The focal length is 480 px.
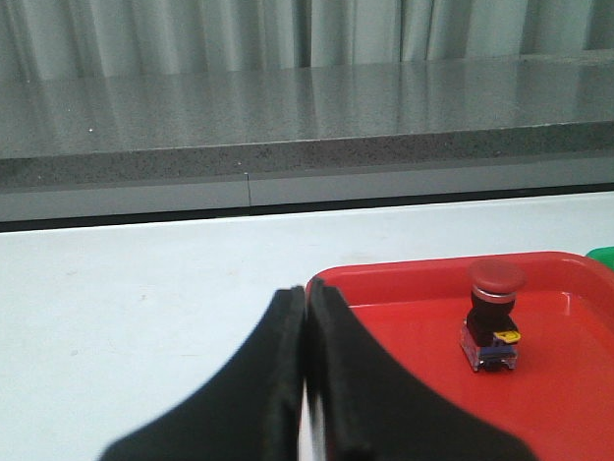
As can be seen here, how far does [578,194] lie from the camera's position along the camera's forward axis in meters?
0.636

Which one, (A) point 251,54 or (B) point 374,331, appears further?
(A) point 251,54

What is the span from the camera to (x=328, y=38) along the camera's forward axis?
1.137 m

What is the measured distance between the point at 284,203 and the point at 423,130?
203 millimetres

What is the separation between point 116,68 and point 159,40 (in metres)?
0.124

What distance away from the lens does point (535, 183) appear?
63.7 centimetres

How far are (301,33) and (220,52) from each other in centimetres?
19.8

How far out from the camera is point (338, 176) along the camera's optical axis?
0.621 metres

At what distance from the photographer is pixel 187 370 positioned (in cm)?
38.5

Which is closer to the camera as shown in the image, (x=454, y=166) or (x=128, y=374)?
(x=128, y=374)

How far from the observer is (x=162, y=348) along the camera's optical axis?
408 millimetres

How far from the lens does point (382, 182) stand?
0.628 meters

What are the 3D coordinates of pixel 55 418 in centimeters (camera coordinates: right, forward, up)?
(-17.7, 34.9, -13.2)

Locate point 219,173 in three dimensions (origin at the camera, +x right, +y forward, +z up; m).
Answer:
(-0.111, 0.607, 0.072)

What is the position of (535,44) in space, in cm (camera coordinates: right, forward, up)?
(57.8, 120.8, 46.9)

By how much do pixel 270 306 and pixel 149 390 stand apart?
29.7cm

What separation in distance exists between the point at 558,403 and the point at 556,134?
0.378m

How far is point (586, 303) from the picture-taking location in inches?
16.70

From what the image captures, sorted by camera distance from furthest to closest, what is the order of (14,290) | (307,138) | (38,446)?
(307,138), (14,290), (38,446)

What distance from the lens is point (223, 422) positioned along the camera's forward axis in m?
0.066

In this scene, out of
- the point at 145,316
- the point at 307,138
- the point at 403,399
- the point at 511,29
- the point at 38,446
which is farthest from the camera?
the point at 511,29

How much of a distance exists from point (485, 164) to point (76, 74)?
0.983 metres

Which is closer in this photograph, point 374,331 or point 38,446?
point 38,446
